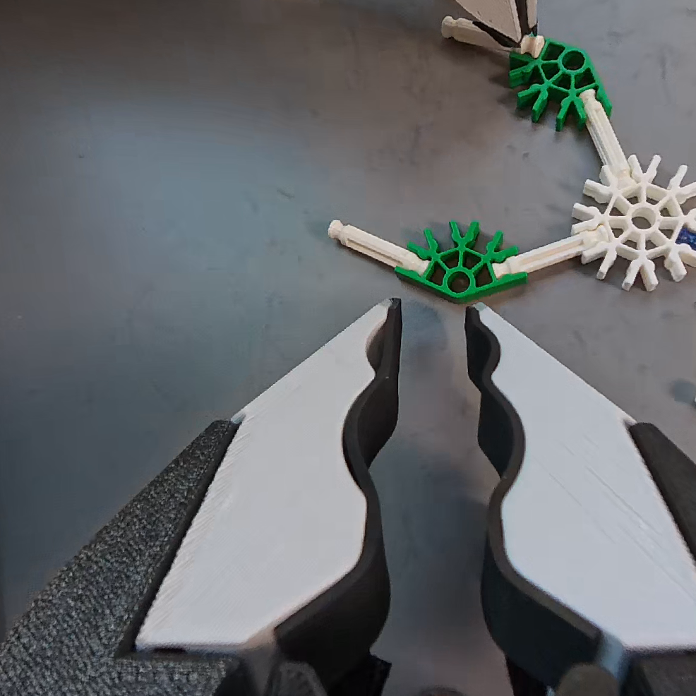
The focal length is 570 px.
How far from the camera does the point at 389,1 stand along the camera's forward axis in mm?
193

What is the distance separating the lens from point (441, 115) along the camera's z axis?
0.585 ft

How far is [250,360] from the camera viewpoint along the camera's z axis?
179 mm

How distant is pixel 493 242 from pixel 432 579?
0.095 metres

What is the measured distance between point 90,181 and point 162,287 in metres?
0.049

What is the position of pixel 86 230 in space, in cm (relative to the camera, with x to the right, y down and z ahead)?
(-8.5, -3.9, 20.8)

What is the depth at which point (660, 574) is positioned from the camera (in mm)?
64

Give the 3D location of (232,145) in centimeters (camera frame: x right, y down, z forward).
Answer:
(-3.6, -6.6, 19.9)

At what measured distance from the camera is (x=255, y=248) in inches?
7.38

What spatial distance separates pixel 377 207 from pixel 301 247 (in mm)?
27

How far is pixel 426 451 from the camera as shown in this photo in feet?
0.515

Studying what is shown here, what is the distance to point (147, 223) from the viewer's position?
0.202 metres

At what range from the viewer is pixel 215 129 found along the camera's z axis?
20.2 centimetres

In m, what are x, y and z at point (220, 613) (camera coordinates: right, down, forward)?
(-0.014, 0.031, 0.068)

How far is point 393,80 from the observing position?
186 millimetres
